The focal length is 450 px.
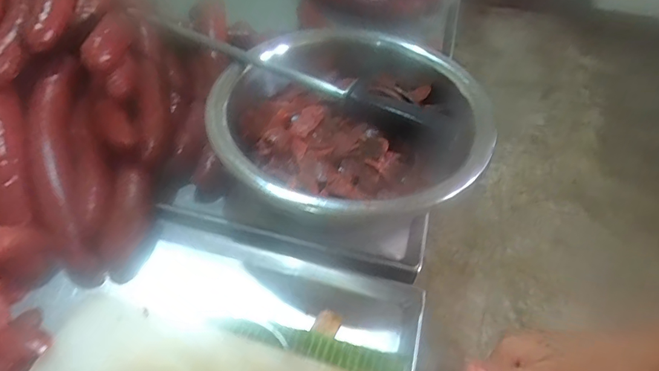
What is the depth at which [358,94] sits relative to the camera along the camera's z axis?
46.1 centimetres

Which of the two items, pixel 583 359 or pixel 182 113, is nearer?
pixel 583 359

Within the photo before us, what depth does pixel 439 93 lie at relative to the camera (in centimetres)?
57.5

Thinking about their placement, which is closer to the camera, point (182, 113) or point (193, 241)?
point (193, 241)

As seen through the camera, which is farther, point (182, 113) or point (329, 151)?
point (182, 113)

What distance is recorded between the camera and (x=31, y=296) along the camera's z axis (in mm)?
429

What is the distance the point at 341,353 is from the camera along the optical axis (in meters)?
0.412

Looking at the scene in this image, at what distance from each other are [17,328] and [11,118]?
0.743ft

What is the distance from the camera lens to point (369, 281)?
0.463 metres

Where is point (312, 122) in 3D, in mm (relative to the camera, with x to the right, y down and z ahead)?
(-18, -64, 461)

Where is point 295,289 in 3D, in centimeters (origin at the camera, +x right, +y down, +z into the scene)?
(-3.5, 10.6, 46.4)

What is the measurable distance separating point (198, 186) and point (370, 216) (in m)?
0.217

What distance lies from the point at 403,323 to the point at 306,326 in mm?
96

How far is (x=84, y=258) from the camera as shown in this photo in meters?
0.435

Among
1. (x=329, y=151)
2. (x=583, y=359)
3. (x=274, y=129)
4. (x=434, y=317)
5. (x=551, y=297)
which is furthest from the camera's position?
(x=551, y=297)

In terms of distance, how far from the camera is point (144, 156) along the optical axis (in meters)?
0.465

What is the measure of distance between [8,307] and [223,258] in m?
0.194

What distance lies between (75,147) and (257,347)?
0.306m

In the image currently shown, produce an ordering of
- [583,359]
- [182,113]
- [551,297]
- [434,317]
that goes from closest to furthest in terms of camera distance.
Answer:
[583,359]
[182,113]
[434,317]
[551,297]

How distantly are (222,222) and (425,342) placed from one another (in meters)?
0.964

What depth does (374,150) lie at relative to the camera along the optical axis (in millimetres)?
444

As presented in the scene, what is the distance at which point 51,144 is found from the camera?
0.489m

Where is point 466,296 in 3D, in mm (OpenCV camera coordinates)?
(437, 354, 1443)
